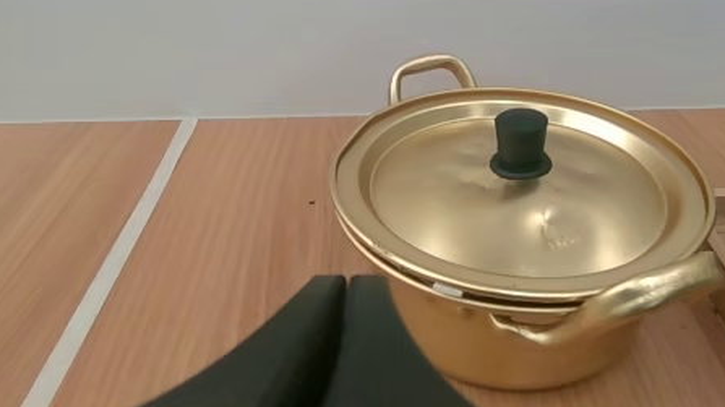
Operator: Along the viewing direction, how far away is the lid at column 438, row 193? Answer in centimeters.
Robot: Maybe 27.8 centimeters.
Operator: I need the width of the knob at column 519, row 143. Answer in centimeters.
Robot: Roughly 2.1 centimeters.
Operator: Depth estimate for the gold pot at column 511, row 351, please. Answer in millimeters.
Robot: Depth: 250 millimeters.
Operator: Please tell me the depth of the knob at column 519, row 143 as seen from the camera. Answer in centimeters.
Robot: It's roughly 27.6 centimeters from the lens.
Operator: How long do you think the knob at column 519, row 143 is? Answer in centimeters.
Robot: Somewhere around 3.2 centimeters.
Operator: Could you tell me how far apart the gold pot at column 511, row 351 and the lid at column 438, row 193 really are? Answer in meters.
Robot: Close to 0.073 meters.
